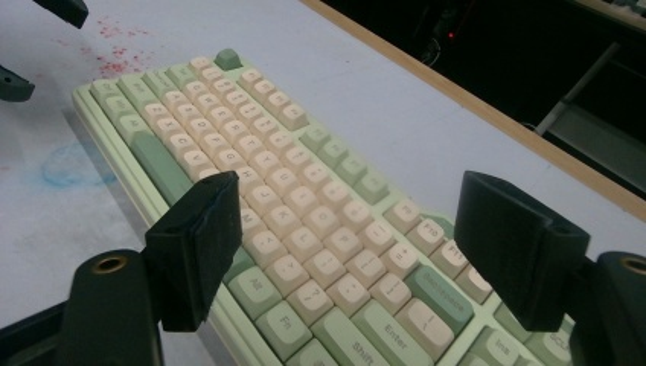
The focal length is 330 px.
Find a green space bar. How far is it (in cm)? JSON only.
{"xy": [169, 179], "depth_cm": 19.6}
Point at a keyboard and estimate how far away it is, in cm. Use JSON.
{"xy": [352, 288], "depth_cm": 17.0}
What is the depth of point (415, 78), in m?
0.44
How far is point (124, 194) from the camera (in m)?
0.21
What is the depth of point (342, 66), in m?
0.42
